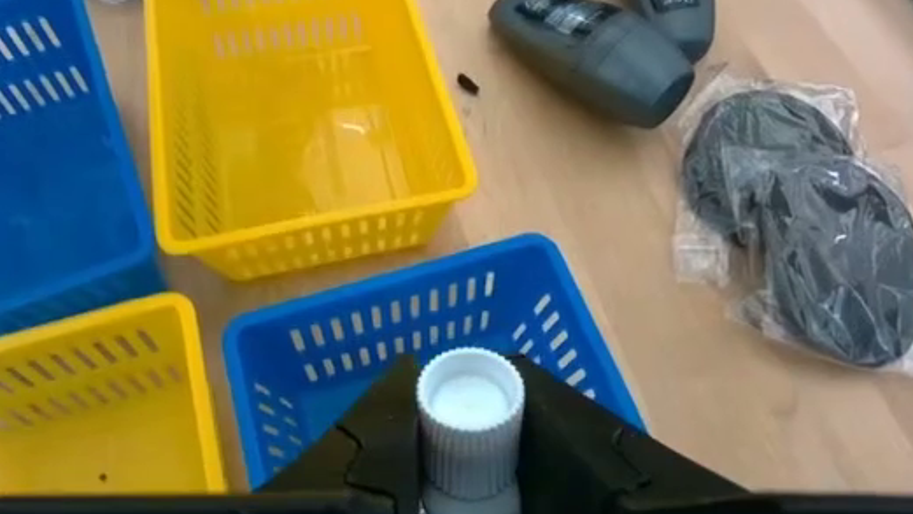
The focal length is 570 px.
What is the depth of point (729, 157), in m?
0.258
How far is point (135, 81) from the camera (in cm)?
29.9
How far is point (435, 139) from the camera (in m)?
0.229
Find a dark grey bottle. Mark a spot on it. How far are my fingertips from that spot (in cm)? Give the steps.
Where the fingertips would meet: at (459, 379), depth ~ 10.9 cm
Dark grey bottle: at (584, 41), depth ~ 26.1 cm
Ahead = object depth - fingertip depth = 26.1 - 10.9 = 15.2 cm
Right of the fingertips ~ 7.3 cm
Down from the fingertips ~ -12.9 cm
Straight-line distance = sqrt(ahead**2 + right**2 + down**2) = sqrt(15.2**2 + 7.3**2 + (-12.9)**2) = 21.2 cm
